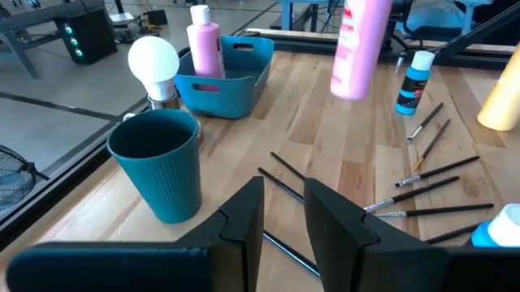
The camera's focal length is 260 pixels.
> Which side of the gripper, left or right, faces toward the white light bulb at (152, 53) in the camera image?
left
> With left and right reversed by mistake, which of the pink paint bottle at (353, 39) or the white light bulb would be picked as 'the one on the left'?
the pink paint bottle
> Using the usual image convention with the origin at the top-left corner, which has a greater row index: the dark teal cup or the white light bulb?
the dark teal cup
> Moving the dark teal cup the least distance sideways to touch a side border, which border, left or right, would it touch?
left
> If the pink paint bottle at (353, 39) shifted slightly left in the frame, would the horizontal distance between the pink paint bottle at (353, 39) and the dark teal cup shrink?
yes
